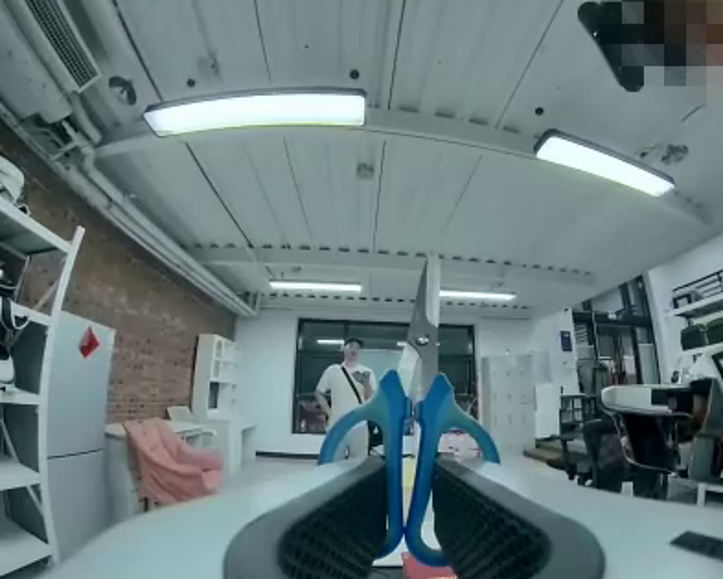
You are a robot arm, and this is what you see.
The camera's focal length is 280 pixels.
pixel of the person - [348, 392]
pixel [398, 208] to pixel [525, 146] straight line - 1.3 m.
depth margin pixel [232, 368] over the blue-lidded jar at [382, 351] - Not found.
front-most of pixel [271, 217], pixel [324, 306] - Pixel [271, 217].
